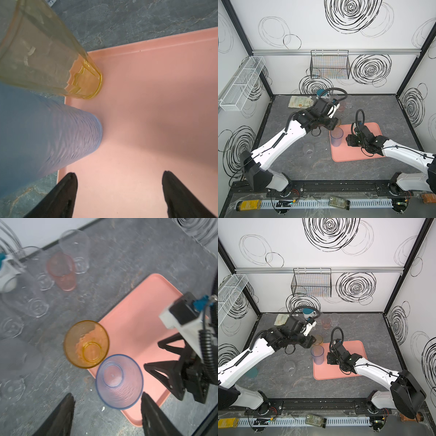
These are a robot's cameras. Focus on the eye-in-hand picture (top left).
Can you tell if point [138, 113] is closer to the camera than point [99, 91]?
yes
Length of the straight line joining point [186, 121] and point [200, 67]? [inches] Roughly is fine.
3
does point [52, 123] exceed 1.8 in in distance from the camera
yes
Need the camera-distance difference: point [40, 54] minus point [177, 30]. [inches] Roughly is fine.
-3
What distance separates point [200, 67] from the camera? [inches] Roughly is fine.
6
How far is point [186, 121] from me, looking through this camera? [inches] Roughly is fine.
6
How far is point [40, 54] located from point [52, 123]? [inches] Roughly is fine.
2
